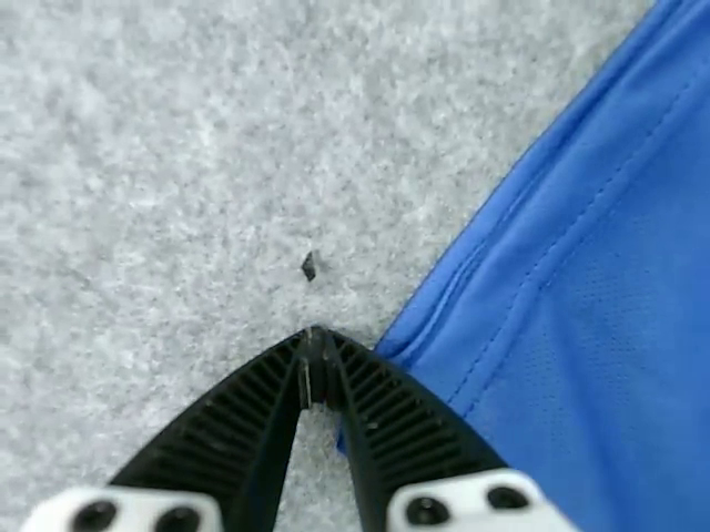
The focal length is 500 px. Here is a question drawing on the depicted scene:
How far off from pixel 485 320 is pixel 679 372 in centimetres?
6.6

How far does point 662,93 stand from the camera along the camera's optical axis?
0.450 feet

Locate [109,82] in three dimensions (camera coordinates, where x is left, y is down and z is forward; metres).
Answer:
(0.059, -0.046, 0.129)

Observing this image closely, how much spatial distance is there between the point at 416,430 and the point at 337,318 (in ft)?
0.195

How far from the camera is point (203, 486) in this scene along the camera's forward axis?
81 millimetres

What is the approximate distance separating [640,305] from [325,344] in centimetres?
9.3

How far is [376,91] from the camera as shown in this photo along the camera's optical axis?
0.441 feet

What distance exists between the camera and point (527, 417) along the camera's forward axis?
0.149 m

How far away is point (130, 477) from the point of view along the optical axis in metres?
0.081

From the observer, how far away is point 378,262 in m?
0.145

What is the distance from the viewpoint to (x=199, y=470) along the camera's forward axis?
0.274 feet

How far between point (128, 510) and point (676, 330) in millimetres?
150

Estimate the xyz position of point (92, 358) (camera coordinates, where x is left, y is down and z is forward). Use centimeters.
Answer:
(7.2, 2.8, 14.6)

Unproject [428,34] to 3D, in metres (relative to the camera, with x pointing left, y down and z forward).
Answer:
(-0.023, -0.059, 0.132)

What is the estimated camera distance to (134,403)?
0.492 ft

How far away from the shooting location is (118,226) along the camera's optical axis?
138 mm

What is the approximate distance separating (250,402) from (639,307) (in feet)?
0.375

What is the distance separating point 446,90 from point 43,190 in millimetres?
111
